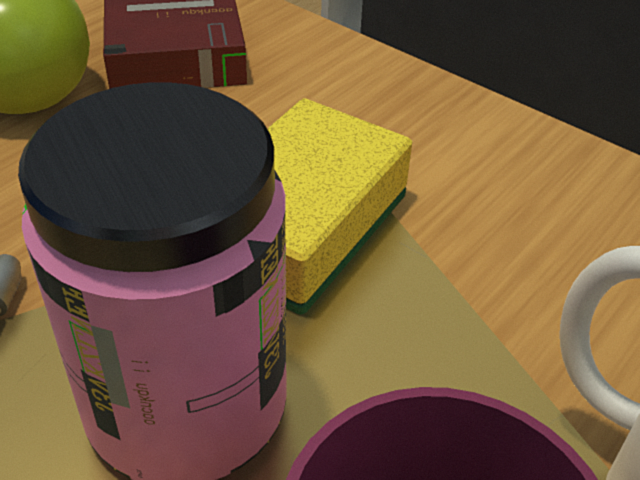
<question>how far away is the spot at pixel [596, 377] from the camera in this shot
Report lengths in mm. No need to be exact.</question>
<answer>280 millimeters.</answer>
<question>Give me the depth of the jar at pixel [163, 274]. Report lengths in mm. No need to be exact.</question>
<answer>211 millimeters.</answer>
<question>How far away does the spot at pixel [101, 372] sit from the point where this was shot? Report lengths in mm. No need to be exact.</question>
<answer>237 millimeters.</answer>
